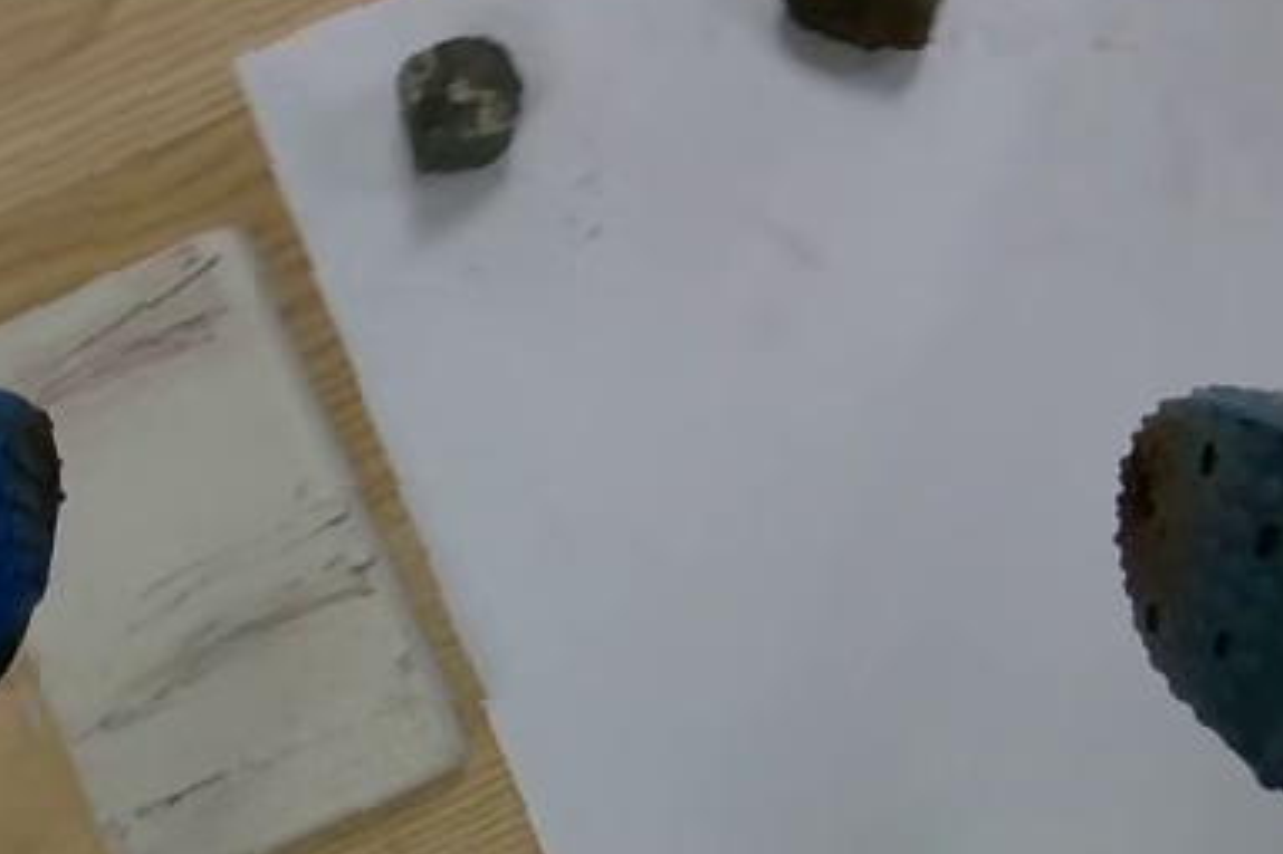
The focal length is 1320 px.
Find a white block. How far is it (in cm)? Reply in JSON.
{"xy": [239, 567], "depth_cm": 22.1}
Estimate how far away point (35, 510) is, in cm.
10.8
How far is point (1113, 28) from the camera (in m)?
0.228
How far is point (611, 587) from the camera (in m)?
0.229
